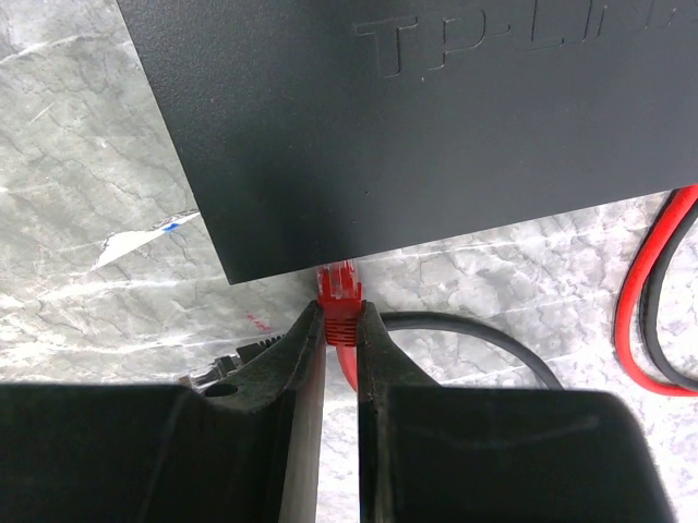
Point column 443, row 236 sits 0.115 m from the camera.
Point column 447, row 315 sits 0.169 m from the camera.
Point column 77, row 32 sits 0.093 m from the camera.
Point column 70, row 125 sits 0.104 m from the camera.
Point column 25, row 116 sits 0.101 m from the camera.
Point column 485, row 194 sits 0.109 m from the camera.
